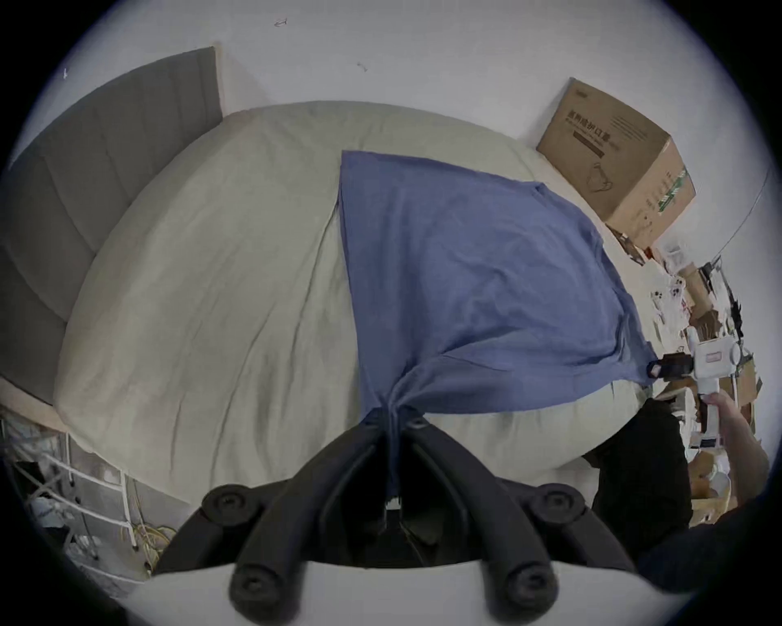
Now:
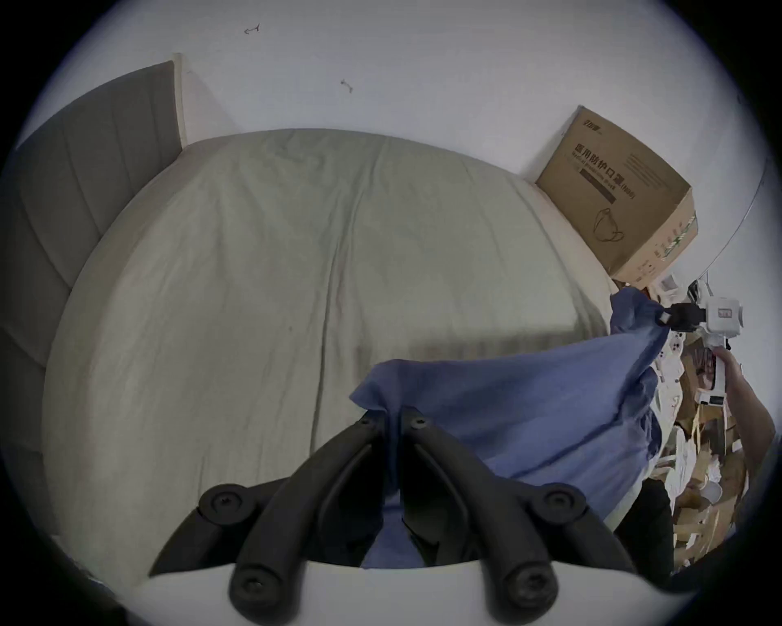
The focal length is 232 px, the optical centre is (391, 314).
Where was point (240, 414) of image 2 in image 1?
[279, 225]
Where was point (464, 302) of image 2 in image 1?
[444, 189]
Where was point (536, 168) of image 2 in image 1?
[535, 134]
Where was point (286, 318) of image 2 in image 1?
[319, 185]
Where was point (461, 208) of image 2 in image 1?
[452, 148]
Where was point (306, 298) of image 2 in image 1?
[333, 178]
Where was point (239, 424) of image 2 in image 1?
[277, 230]
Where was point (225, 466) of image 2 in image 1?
[259, 252]
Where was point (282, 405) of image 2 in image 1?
[310, 220]
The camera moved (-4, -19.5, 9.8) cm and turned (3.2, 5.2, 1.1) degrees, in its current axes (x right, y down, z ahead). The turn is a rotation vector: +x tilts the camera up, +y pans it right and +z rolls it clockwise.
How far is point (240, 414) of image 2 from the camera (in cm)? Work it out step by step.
Match in image 1: (279, 225)
Lens distortion: too large to triangulate
Depth by eye ≈ 17.1 cm
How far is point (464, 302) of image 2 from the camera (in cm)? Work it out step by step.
Match in image 1: (444, 189)
Lens distortion: too large to triangulate
Depth by eye ≈ 30.5 cm
